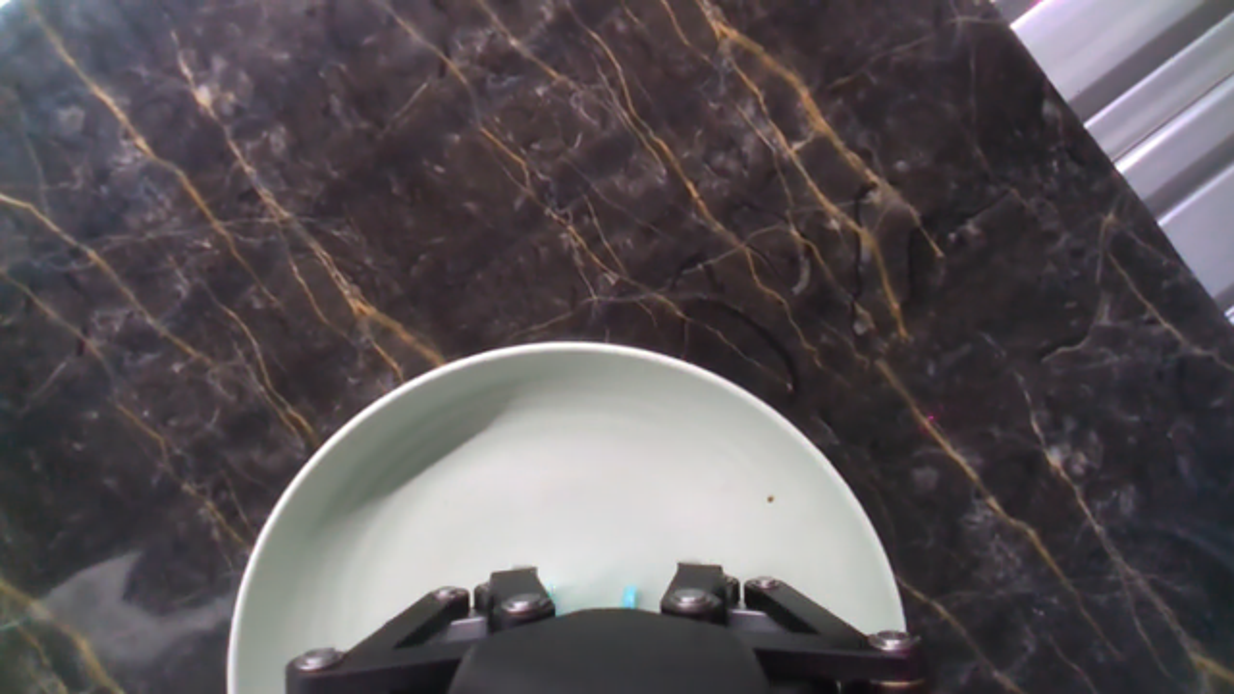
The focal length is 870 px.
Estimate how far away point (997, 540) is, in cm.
28.3
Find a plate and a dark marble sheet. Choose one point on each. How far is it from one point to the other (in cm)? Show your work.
Plate: at (575, 459), depth ≈ 27.7 cm
Dark marble sheet: at (340, 191), depth ≈ 27.9 cm
Gap in the image plane ≈ 11.4 cm
Depth gap = 27.9 − 27.7 = 0.2 cm
Total distance = √(gap in the image plane² + depth gap²) = √(11.4² + 0.2²) = 11.4 cm
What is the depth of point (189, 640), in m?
0.283
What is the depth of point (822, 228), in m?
0.280
